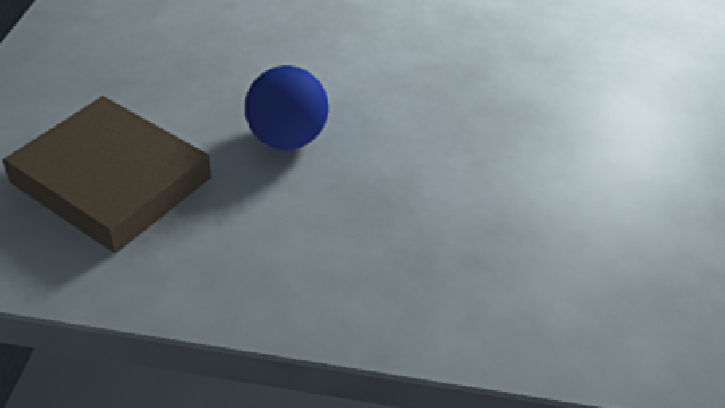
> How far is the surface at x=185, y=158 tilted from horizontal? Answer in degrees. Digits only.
1
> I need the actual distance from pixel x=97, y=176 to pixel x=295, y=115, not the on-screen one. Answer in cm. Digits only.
12.9
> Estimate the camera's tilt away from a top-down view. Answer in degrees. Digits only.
45
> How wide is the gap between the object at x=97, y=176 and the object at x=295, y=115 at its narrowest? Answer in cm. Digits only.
3.5
